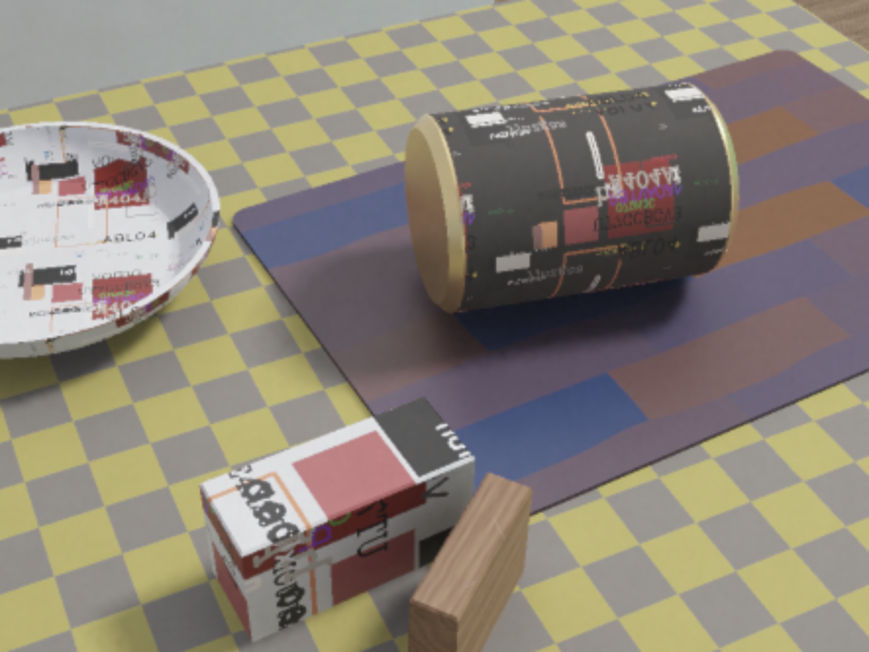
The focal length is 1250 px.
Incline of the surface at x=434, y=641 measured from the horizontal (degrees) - 90°
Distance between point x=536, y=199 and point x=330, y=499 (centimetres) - 14.0 cm
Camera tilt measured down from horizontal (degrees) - 41°
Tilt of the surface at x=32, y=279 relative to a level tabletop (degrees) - 0°
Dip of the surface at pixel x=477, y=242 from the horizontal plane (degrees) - 71°
